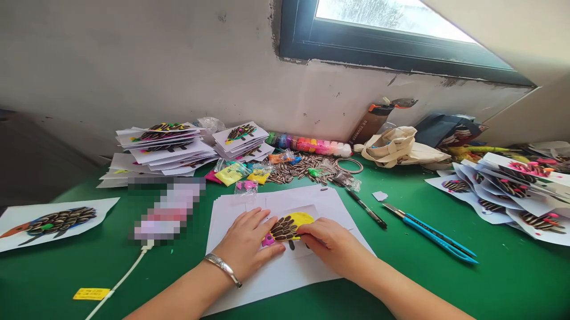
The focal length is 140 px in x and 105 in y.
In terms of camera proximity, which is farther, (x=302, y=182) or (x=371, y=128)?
(x=371, y=128)

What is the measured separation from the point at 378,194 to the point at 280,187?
0.267 metres

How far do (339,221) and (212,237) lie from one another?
0.852 feet

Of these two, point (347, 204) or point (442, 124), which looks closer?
point (347, 204)

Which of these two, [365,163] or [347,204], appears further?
[365,163]

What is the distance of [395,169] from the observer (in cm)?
48.8

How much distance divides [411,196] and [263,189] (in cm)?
42.4

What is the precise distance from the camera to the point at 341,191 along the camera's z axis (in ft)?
1.247

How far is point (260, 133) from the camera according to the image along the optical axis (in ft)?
1.407

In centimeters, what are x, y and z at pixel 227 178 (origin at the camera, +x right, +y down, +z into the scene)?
(-14.7, 6.5, 36.1)

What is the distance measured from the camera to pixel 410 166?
19.93 inches

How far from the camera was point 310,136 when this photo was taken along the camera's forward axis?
0.575m

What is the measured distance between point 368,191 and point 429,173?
0.995 ft

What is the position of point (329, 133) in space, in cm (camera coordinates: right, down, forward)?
(19.1, -14.7, 57.0)

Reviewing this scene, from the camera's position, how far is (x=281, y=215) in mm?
299

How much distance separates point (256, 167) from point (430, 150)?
0.572 meters

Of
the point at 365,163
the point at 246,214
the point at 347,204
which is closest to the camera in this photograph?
the point at 246,214

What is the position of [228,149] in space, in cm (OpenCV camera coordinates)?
(-15.6, -4.2, 39.2)

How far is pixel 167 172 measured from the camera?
0.323 metres

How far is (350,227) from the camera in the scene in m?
0.297

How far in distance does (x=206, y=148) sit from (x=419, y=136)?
811mm

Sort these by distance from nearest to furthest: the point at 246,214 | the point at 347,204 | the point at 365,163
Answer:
1. the point at 246,214
2. the point at 347,204
3. the point at 365,163

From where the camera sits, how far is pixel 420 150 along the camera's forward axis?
45.1cm
